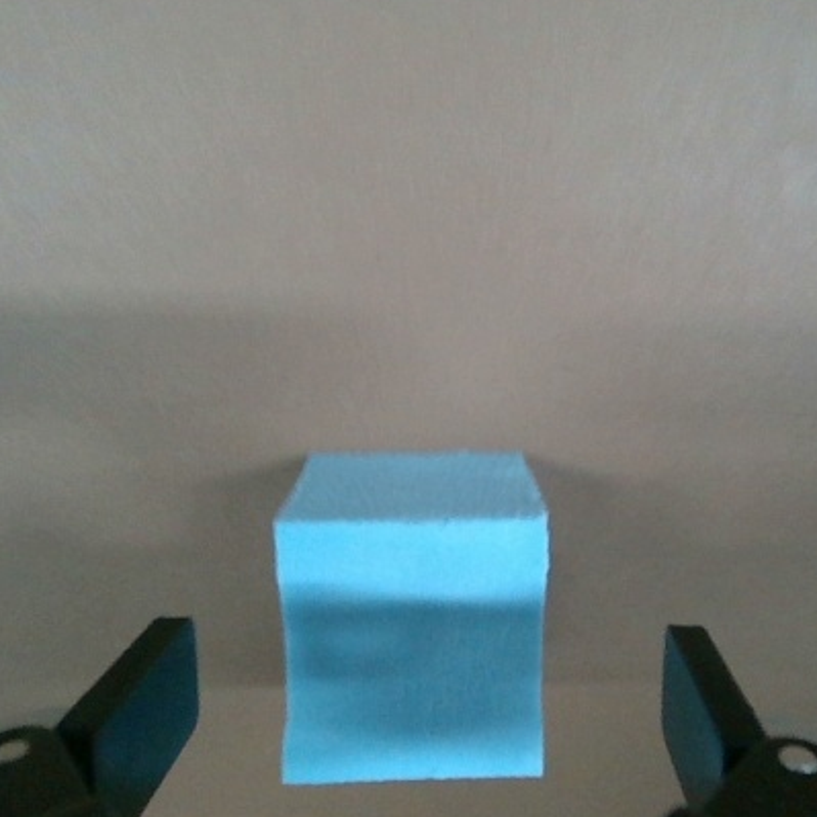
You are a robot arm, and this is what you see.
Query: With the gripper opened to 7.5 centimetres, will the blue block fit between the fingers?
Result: yep
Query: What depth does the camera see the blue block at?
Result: about 16.3 centimetres
